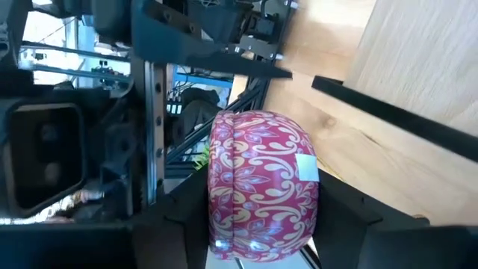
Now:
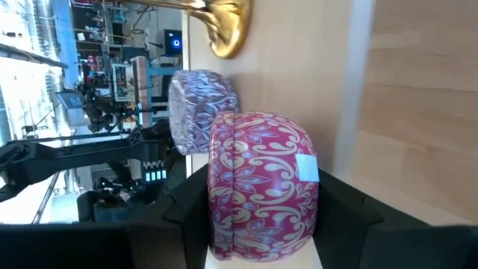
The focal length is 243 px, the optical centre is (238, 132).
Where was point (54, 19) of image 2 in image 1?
out of view
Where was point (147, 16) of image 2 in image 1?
out of view
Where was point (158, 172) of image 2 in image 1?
[175, 105]
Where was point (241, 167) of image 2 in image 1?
moved
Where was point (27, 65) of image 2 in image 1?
out of view
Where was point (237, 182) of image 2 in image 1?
moved
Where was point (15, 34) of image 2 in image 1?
out of view
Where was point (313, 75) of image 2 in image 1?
out of view
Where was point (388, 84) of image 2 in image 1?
out of view
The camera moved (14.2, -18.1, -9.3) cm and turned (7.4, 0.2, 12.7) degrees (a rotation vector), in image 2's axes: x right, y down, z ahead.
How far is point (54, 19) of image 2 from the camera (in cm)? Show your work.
Same point in image 1: out of view, so can't triangulate
Estimated depth ≈ 444.9 cm
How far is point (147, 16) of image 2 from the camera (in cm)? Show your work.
Same point in image 1: out of view, so can't triangulate
Estimated depth ≈ 500.3 cm
